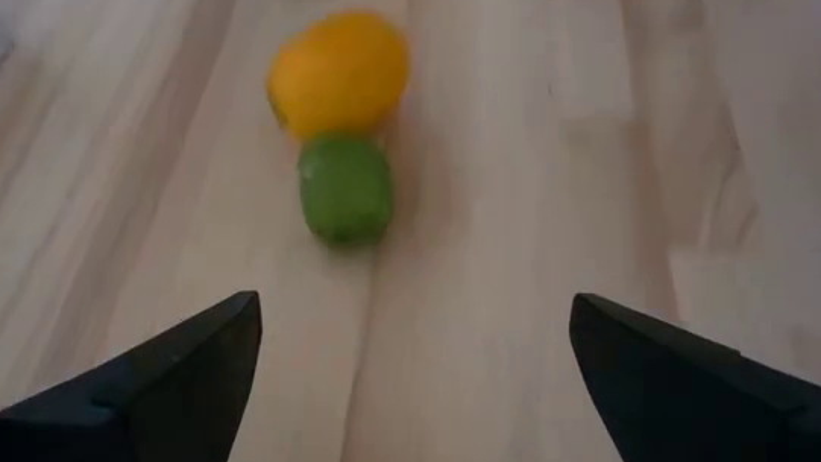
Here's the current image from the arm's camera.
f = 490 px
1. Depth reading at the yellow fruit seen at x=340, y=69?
22.5 cm
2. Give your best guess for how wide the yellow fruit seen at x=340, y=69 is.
7.0 cm
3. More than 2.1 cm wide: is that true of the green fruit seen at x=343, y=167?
yep
